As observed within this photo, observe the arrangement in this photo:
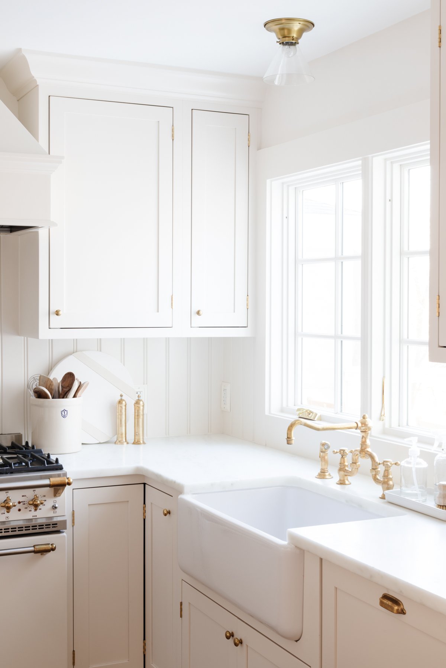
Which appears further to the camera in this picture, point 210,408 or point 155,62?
point 210,408

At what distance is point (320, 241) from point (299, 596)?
1.55 m

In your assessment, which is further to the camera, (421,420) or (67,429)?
(67,429)

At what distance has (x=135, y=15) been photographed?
2.22m

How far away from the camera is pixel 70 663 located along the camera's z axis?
252 cm

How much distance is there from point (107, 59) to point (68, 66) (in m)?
0.15

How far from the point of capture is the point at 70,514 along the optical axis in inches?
98.3

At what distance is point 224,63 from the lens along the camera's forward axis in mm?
2701

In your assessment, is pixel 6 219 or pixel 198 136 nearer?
pixel 6 219

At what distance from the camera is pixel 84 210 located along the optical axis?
271 cm

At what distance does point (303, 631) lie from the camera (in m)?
1.72

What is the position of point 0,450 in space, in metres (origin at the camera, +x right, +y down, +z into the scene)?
(-0.89, 0.47, 2.69)

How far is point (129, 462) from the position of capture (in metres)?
2.66

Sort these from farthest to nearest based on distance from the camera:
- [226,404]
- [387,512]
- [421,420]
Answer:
[226,404], [421,420], [387,512]

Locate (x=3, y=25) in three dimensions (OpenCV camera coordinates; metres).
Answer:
(-0.75, -1.06, 2.30)

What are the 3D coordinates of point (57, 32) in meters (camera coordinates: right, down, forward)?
(-0.58, -1.06, 2.37)

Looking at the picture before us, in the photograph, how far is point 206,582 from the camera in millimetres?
2100

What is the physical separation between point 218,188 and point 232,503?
1360 millimetres

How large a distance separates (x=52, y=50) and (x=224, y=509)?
6.00 feet

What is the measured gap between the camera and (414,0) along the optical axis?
2.09 metres

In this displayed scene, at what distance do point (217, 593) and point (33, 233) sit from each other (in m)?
1.54

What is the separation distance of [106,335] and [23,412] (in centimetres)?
56

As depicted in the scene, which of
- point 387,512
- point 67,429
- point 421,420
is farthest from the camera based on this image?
point 67,429
